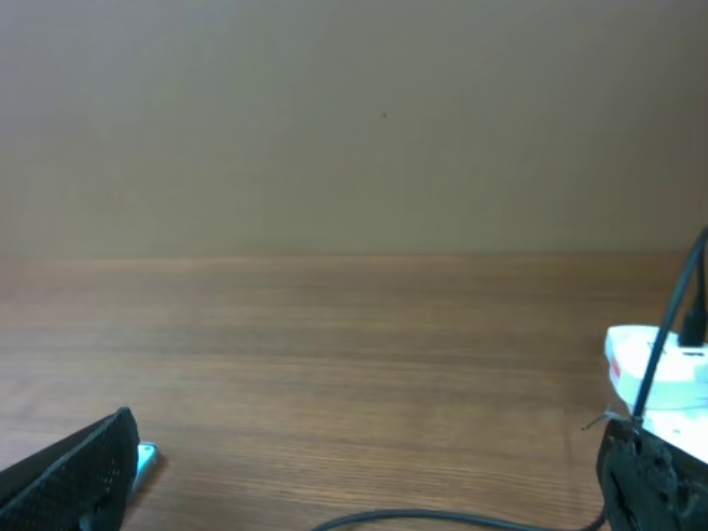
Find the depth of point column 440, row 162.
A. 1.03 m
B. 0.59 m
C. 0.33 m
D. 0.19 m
B.
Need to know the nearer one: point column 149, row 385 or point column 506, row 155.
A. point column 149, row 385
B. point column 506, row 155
A.
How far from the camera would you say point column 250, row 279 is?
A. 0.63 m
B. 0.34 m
A.
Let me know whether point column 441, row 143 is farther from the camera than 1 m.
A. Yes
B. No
B.
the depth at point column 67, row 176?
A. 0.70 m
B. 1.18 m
A.
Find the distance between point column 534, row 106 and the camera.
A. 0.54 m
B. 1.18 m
A.
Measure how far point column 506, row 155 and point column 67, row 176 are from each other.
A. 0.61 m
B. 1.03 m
A.
